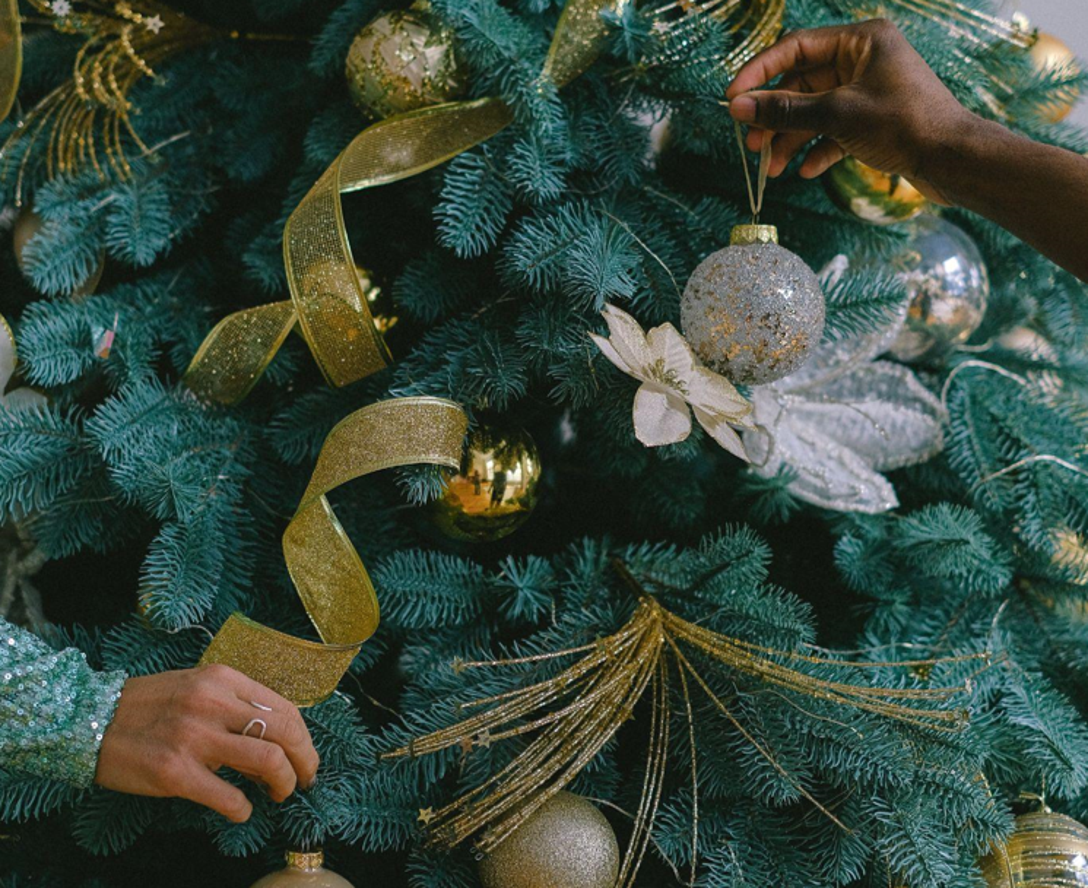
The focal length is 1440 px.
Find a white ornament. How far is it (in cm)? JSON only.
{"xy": [846, 424], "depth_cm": 102.9}
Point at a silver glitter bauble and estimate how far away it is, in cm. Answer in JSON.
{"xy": [752, 308], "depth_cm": 81.5}
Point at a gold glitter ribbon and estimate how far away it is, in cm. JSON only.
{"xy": [335, 552], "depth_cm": 85.5}
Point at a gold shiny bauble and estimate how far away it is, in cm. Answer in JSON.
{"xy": [489, 487], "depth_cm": 88.5}
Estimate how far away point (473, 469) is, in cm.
88.1
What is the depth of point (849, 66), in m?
0.875
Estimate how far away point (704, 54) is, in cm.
89.3
